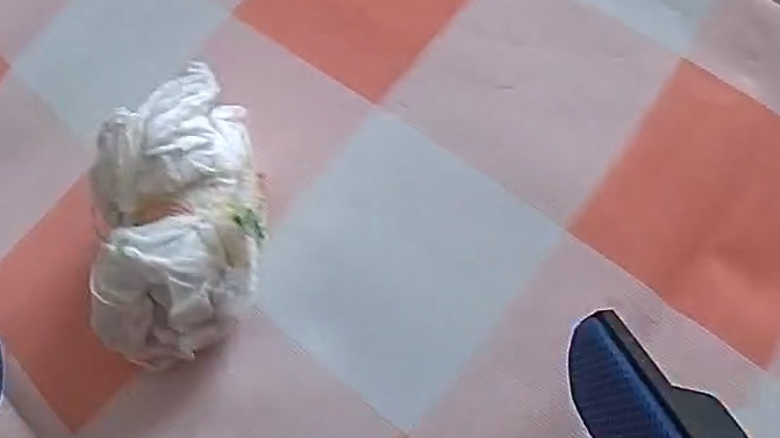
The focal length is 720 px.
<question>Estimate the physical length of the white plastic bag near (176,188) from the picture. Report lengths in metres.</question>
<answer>Measured end to end, the white plastic bag near (176,188) is approximately 0.066 m.</answer>
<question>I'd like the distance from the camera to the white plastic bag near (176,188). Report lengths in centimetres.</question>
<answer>The distance from the camera to the white plastic bag near (176,188) is 15.0 cm.</answer>
